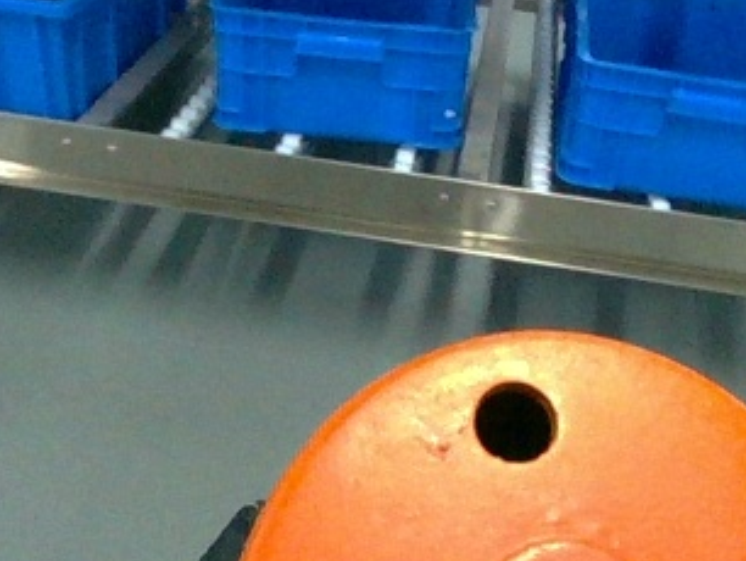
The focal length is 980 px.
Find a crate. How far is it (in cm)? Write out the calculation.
Pixel: (291, 20)
Edge pixels: (216, 21), (471, 44)
Size in the image = sqrt((471 - 216)^2 + (44 - 21)^2) = 256 px
True size: about 30.6 cm
Depth = focal length * true size / size in the image = 980 * 30.6 / 256 = 117.1 cm
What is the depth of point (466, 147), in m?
1.23
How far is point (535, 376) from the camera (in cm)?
7.1
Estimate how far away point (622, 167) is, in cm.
119.0
